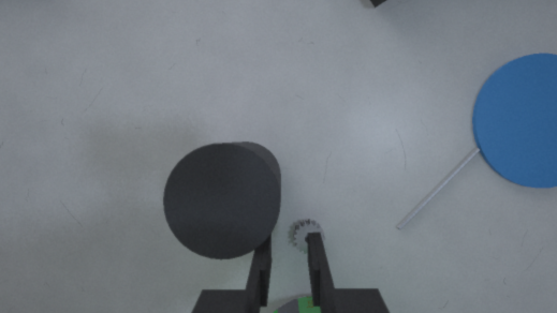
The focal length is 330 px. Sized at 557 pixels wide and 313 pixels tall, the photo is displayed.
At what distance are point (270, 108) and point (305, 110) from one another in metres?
0.022

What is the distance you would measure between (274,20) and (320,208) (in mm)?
124

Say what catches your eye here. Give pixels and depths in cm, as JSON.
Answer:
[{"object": "gear", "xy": [304, 230], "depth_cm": 20.6}, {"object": "cylinder", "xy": [223, 198], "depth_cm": 12.9}, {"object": "coaster", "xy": [541, 120], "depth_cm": 20.8}]

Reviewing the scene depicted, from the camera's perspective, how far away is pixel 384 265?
21.8 cm

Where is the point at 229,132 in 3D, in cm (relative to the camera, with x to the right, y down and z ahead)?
(-3.1, -1.6, 21.5)

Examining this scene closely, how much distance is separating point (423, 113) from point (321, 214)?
0.093 m

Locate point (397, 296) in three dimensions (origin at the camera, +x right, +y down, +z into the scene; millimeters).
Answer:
(78, 91, 219)

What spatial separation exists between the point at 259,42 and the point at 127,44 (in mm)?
84

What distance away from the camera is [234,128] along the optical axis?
0.704ft

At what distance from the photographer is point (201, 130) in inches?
8.46

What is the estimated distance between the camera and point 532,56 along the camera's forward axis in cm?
20.6

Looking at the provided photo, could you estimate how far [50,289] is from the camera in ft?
0.725

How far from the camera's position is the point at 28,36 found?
21.3 centimetres

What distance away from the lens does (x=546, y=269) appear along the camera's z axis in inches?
8.55

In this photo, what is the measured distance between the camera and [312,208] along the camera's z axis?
0.711 feet
